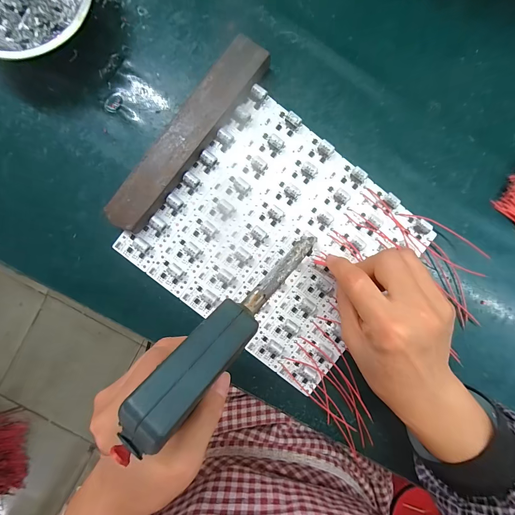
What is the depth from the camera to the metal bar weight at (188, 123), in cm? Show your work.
Edge pixels: (258, 45), (116, 227)
True size across the view ≈ 20.8 cm
Apparent size = √((258 - 116)² + (227 - 45)²) = 231 px
Focal length ≈ 280 px
Depth = focal length · true size / apparent size = 280 · 20.8 / 231 = 25.2 cm
